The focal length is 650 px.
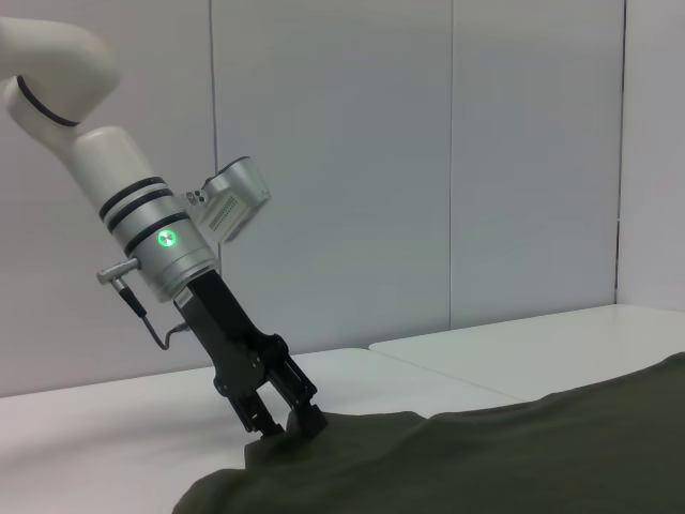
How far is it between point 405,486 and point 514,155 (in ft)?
2.534

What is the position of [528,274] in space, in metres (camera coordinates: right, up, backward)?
(0.319, -0.029, -1.156)

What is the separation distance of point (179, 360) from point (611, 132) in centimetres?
88.9

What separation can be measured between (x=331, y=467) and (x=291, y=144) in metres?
0.512

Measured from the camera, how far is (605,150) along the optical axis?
122.1 cm

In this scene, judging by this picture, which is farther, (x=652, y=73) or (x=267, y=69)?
(x=652, y=73)

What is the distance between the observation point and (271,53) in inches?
33.90

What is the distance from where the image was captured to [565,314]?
117.7cm

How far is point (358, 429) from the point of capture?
1.883 ft

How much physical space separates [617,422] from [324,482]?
29.2 centimetres

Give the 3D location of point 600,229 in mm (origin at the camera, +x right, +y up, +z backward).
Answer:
(478, 54, -1238)

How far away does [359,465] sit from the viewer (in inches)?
19.38

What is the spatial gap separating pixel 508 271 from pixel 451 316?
14.5 cm

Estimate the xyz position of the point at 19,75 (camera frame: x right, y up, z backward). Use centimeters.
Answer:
(-24.9, 13.8, -49.5)

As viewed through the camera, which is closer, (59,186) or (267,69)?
(59,186)

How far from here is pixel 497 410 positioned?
630mm

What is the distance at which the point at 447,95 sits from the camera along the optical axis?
102.2cm

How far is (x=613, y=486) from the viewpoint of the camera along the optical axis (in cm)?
46.3

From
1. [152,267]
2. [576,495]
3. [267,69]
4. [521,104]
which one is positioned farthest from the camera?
[521,104]

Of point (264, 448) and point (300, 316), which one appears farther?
point (300, 316)

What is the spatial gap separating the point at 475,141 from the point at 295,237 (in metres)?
0.360

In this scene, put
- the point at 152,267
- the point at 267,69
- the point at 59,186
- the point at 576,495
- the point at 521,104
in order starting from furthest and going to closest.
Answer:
1. the point at 521,104
2. the point at 267,69
3. the point at 59,186
4. the point at 152,267
5. the point at 576,495

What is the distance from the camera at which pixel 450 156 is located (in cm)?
103.7
